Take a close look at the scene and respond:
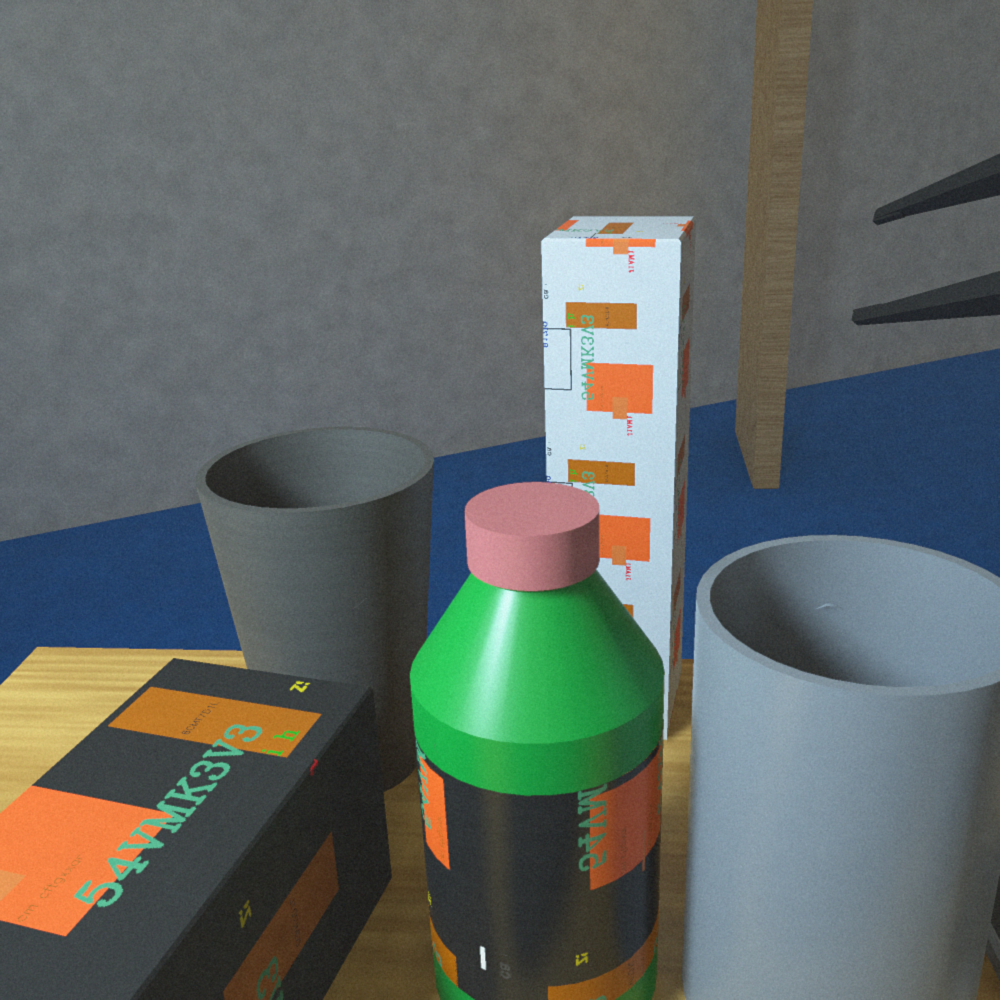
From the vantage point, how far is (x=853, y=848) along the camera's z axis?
218 mm

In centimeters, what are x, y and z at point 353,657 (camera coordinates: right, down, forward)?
(-4.5, 4.9, 32.9)

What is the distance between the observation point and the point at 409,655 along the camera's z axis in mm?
345

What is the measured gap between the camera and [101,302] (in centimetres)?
256.9

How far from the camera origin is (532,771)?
22.8 centimetres

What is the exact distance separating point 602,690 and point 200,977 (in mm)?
103

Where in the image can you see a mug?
(842, 775)

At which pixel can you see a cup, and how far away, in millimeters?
[329,562], 311 millimeters

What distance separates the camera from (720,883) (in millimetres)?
244

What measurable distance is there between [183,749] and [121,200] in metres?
2.50

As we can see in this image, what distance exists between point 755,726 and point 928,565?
70 millimetres

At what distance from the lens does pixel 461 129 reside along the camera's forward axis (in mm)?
2795

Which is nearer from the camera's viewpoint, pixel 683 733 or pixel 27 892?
pixel 27 892

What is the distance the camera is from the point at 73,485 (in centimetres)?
268.9

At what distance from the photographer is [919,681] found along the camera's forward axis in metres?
0.27

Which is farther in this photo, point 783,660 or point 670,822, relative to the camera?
point 670,822

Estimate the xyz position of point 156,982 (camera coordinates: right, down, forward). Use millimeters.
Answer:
(-66, 93, 205)

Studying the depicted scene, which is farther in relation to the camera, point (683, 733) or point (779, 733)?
point (683, 733)

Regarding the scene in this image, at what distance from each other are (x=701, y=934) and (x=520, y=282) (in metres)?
2.85
